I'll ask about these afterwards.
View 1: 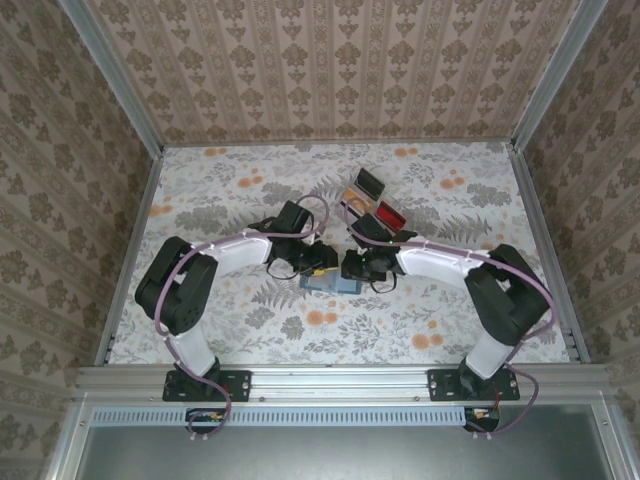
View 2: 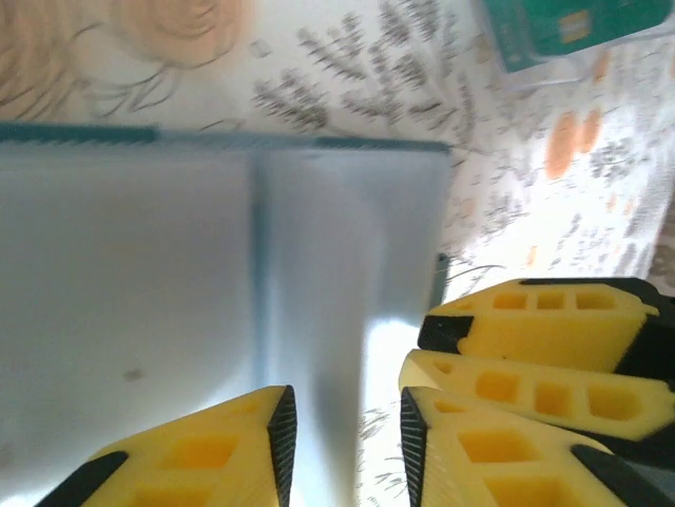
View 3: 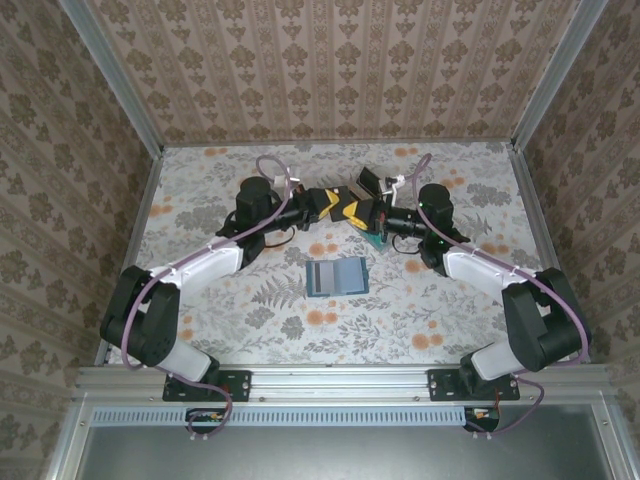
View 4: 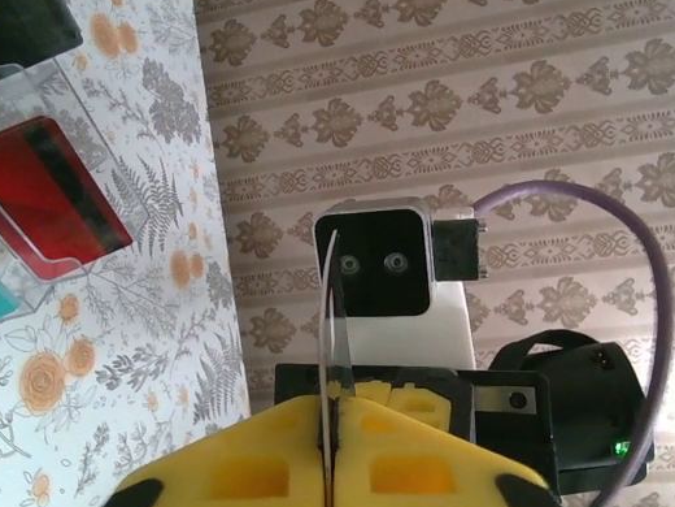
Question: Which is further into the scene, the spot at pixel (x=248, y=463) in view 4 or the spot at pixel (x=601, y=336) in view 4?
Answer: the spot at pixel (x=601, y=336) in view 4

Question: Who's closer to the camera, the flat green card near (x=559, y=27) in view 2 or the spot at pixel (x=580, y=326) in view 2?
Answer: the spot at pixel (x=580, y=326) in view 2

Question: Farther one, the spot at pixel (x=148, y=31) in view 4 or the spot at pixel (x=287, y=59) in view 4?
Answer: the spot at pixel (x=287, y=59) in view 4

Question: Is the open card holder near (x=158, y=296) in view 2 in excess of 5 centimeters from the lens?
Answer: yes

